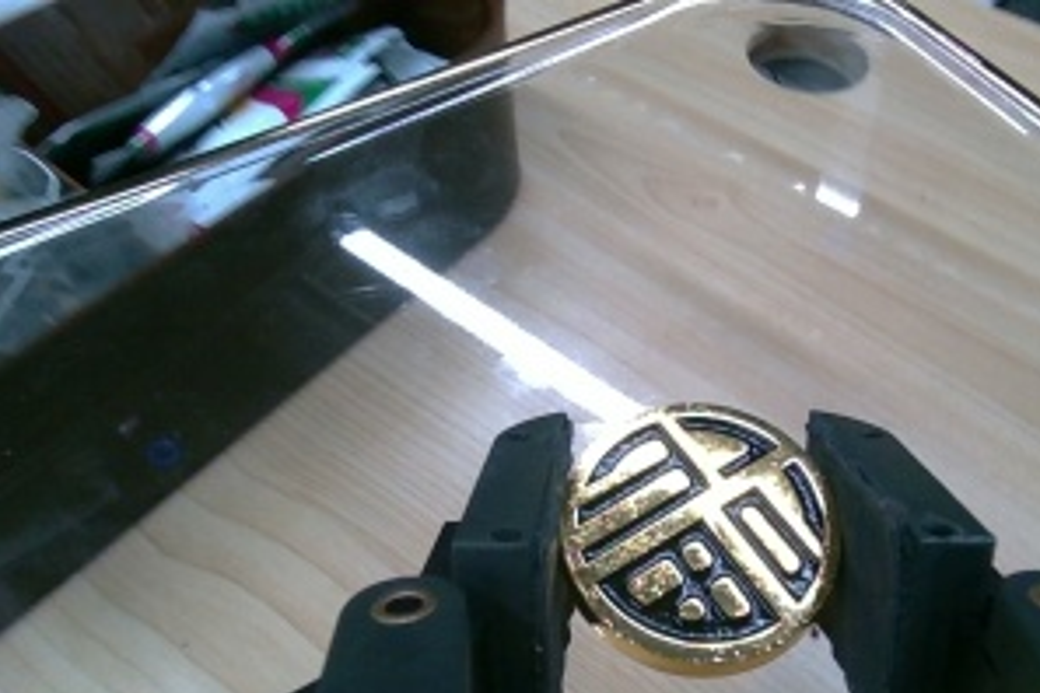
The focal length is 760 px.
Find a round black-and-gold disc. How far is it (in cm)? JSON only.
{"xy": [695, 530], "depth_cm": 8.7}
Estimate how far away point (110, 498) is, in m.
0.18
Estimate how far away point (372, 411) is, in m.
0.22
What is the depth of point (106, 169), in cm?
19.9
